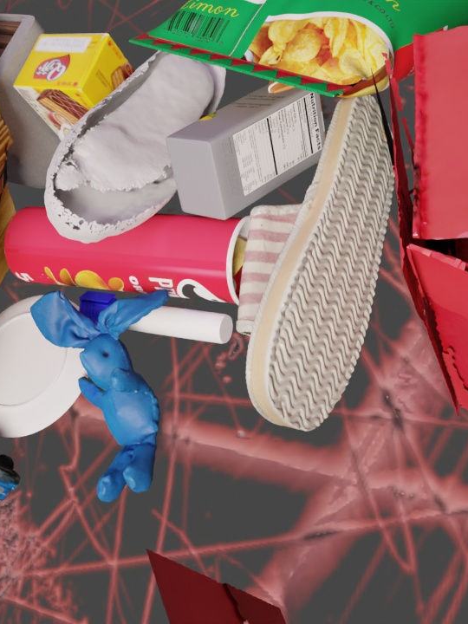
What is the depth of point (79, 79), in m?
0.707
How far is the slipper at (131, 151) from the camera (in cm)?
65.9
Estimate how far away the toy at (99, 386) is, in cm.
60.0
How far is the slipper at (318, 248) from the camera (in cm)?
56.1
